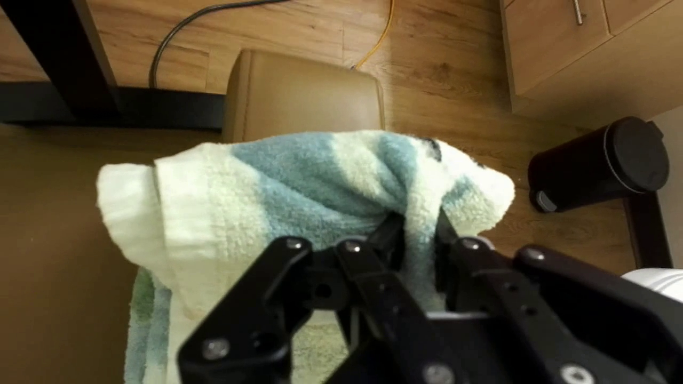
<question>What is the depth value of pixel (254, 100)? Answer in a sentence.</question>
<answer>The estimated depth of pixel (254, 100) from the camera is 23.7 centimeters.</answer>
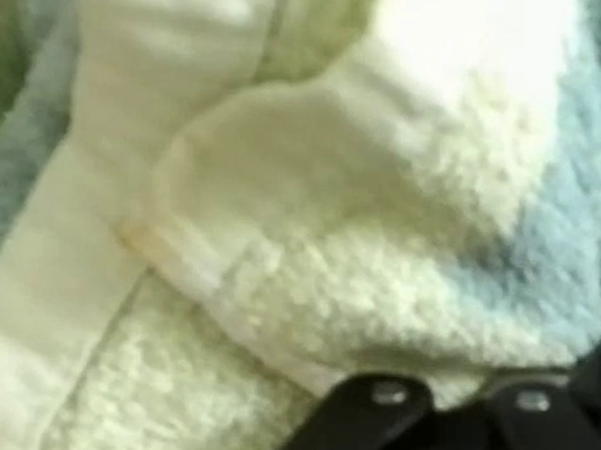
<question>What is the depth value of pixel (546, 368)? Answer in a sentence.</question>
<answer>The estimated depth of pixel (546, 368) from the camera is 14.0 centimeters.</answer>
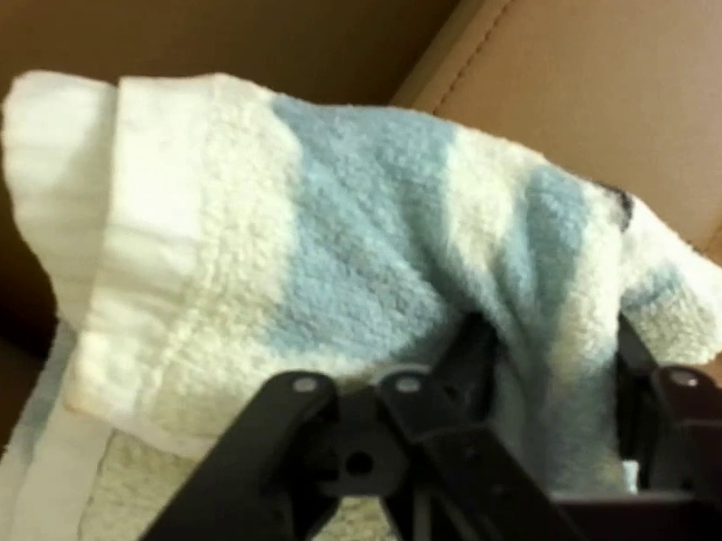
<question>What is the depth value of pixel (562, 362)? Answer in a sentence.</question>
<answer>The estimated depth of pixel (562, 362) from the camera is 13.5 centimeters.</answer>
